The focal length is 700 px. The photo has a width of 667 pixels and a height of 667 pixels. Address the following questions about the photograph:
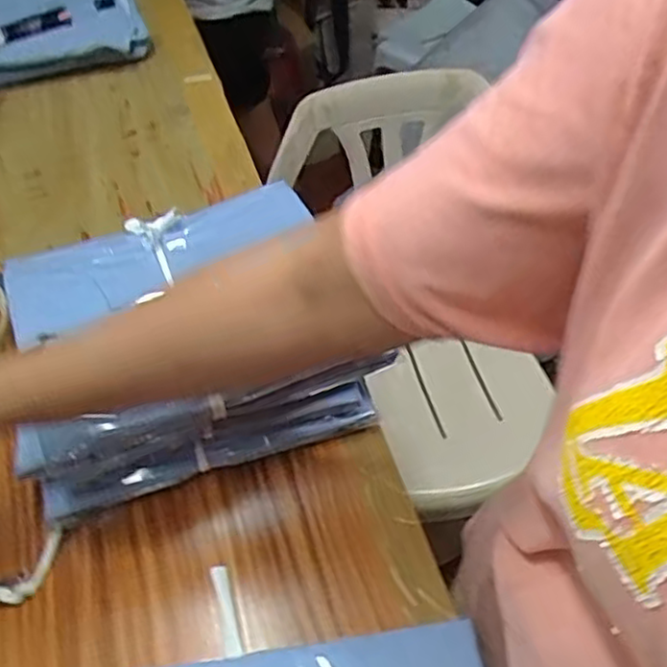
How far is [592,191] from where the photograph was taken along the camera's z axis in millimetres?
242

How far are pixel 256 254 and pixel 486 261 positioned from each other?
0.14 meters

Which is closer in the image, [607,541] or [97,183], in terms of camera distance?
[607,541]

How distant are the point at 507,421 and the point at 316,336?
81.6 centimetres

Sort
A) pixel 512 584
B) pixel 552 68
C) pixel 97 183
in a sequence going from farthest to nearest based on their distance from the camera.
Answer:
pixel 97 183 > pixel 512 584 > pixel 552 68

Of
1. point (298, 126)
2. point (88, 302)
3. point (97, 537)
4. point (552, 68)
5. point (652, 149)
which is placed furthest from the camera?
point (298, 126)

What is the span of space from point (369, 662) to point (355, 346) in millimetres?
198

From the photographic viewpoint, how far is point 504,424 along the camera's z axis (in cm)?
111.8

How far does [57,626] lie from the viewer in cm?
46.6

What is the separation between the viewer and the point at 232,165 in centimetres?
78.3

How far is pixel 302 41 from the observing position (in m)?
1.89

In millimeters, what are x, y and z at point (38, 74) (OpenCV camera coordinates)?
(-374, -329, 885)

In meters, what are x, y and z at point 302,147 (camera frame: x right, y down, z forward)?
(-0.046, -0.275, 1.045)

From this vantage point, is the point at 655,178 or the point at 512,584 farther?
the point at 512,584

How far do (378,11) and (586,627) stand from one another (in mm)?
2150

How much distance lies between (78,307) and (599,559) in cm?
44.2

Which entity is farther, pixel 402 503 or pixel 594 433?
pixel 402 503

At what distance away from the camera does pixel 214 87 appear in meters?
0.87

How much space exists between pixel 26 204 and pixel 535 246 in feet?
2.09

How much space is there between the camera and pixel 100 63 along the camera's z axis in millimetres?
906

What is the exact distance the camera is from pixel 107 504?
1.635 ft

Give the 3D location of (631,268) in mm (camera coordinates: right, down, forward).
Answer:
(96, -21, 232)

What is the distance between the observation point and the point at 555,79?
247 mm
